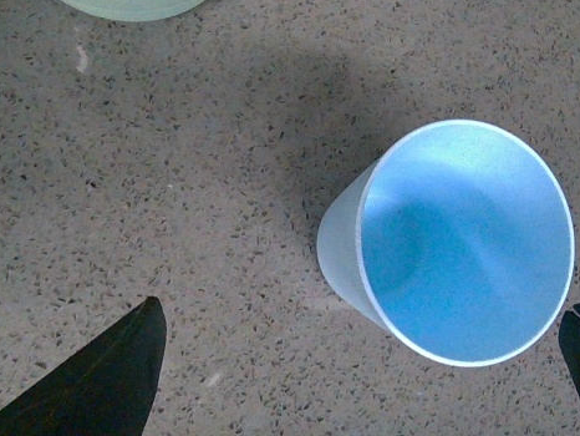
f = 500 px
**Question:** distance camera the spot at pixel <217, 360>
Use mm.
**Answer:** 210

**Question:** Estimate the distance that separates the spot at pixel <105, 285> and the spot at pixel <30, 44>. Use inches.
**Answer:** 4

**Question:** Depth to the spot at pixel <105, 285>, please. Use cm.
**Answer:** 20

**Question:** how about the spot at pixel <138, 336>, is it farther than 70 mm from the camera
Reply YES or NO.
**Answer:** YES

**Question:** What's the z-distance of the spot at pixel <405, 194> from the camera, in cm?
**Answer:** 23

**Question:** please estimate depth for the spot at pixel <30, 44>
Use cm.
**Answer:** 21

